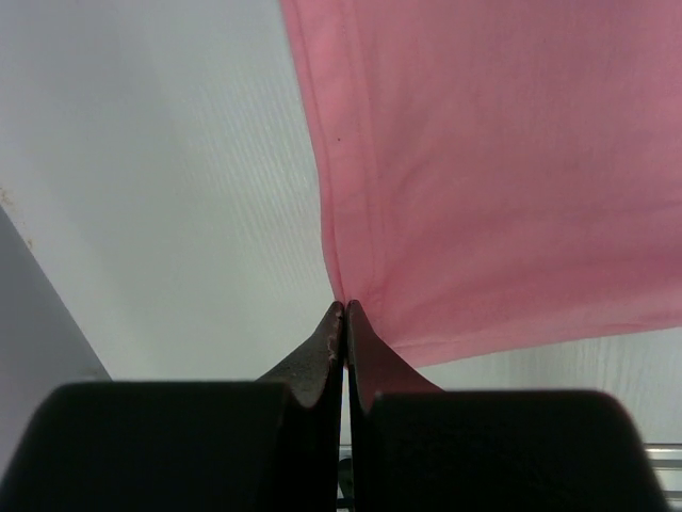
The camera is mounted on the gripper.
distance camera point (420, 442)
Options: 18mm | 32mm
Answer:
32mm
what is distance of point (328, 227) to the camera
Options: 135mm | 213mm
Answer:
213mm
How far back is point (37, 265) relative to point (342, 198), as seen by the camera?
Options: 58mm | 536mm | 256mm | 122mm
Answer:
58mm
